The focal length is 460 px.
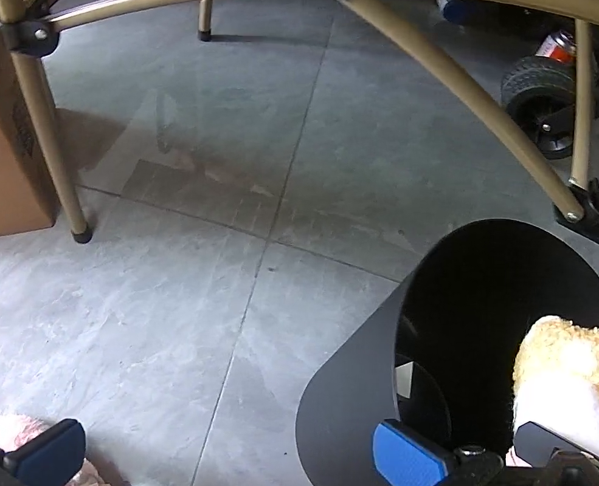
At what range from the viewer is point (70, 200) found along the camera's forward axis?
43.2 centimetres

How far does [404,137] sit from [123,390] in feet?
1.78

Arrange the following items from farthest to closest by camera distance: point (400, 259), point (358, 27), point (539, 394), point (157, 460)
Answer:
point (358, 27), point (400, 259), point (157, 460), point (539, 394)

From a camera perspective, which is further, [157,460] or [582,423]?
[157,460]

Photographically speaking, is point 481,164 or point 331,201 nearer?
point 331,201

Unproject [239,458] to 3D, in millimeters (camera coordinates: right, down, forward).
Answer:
(-58, 220, 427)

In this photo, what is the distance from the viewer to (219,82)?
670 mm

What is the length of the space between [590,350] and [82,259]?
504mm

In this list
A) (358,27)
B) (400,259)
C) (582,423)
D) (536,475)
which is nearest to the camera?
(536,475)

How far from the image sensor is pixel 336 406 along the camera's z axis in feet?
1.01

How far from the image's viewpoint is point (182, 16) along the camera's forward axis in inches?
29.25

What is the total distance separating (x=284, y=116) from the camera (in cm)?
65.9

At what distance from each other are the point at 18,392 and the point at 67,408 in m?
0.06

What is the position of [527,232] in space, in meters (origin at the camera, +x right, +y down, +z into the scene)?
(0.163, -0.013, 0.296)

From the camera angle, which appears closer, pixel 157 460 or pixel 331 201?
pixel 157 460

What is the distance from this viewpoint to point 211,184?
57.6 cm

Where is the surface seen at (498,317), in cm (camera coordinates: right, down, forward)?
(18.1, 6.0, 37.7)

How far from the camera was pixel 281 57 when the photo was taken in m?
0.73

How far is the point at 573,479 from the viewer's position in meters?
0.08

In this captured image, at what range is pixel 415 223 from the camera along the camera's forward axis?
617 millimetres

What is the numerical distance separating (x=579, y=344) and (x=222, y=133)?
0.53m

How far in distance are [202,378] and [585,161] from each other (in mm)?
413
